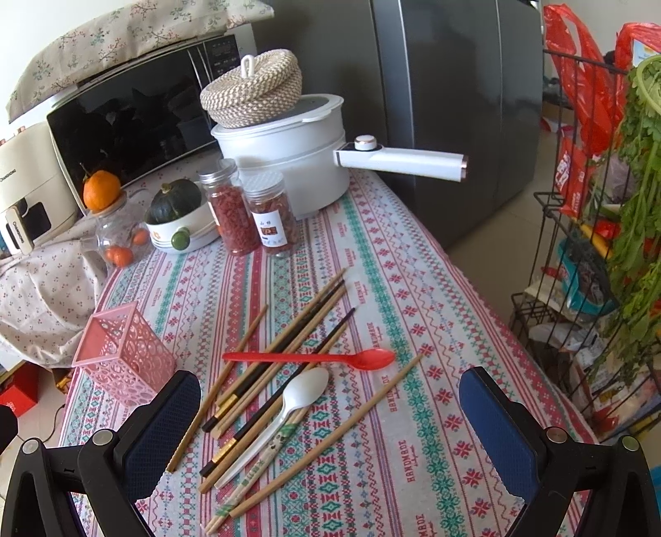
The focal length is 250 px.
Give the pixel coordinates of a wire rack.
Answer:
(578, 269)

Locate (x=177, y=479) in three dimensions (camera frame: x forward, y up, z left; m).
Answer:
(0.222, -0.197, 0.151)

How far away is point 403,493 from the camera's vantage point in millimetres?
194

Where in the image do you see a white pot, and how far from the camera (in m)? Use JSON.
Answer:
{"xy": [298, 157], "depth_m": 0.440}

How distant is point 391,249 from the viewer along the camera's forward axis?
43.2 cm

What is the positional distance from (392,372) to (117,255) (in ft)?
1.781

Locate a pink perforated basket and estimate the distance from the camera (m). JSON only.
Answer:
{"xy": [123, 356], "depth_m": 0.231}

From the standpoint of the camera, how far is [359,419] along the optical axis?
0.837 feet

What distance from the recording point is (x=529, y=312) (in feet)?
1.364

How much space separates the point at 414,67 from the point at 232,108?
1.115ft

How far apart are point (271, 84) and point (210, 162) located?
358 mm

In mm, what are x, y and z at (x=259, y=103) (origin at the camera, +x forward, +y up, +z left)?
(381, 252, 105)

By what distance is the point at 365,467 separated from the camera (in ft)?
0.721

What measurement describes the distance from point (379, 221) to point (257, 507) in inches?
16.87

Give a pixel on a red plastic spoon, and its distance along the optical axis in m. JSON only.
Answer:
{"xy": [313, 357], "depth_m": 0.306}

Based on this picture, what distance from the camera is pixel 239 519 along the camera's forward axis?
192 mm

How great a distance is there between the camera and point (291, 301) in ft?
1.277

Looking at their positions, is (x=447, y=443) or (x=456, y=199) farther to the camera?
(x=456, y=199)

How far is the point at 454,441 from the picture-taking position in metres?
0.220

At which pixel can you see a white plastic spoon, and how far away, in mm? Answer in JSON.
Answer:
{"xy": [285, 411], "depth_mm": 266}

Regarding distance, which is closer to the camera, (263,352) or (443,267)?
(263,352)

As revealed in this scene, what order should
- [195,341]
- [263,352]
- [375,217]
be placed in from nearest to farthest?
[263,352], [195,341], [375,217]
